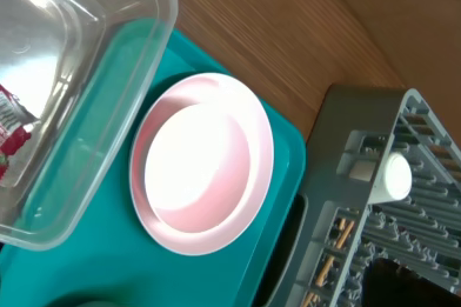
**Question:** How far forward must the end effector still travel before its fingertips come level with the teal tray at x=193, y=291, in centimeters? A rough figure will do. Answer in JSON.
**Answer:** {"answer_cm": 23}

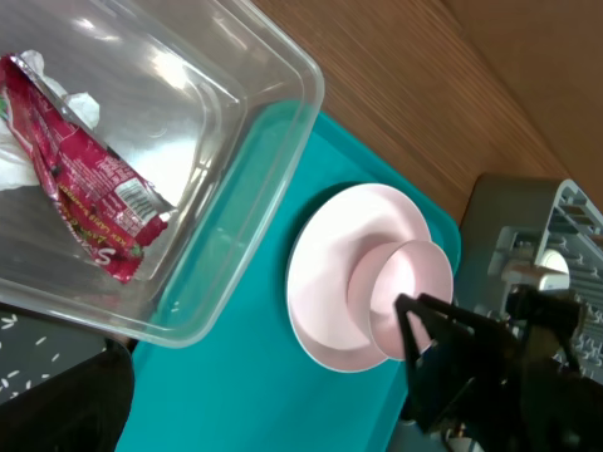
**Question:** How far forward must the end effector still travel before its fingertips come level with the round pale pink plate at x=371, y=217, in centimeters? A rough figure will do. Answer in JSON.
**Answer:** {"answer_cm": 31}

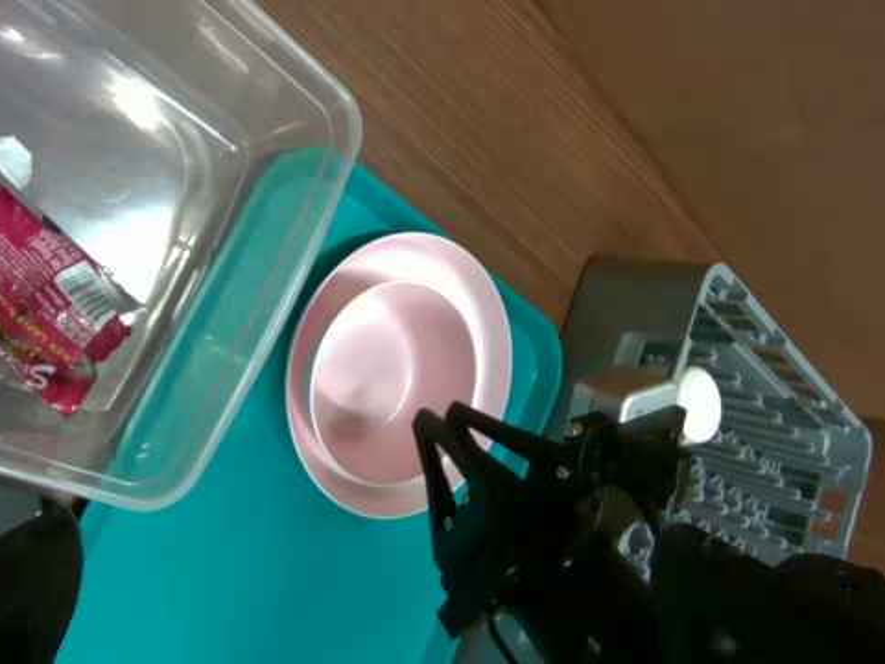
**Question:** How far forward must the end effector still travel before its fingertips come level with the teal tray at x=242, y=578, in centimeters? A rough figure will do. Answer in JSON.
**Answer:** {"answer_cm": 19}

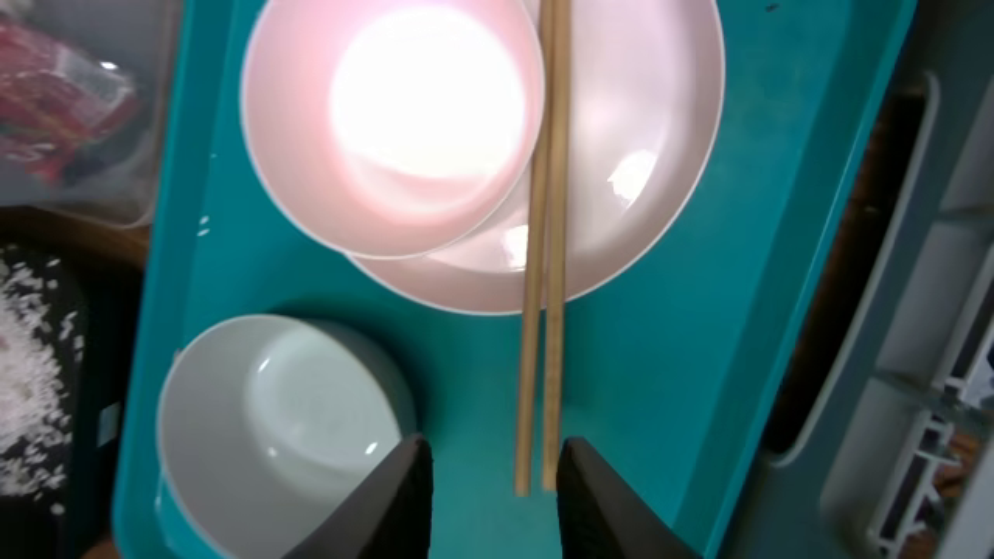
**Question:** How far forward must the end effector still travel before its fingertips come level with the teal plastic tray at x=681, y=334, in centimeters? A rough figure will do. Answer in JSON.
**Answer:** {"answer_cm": 12}

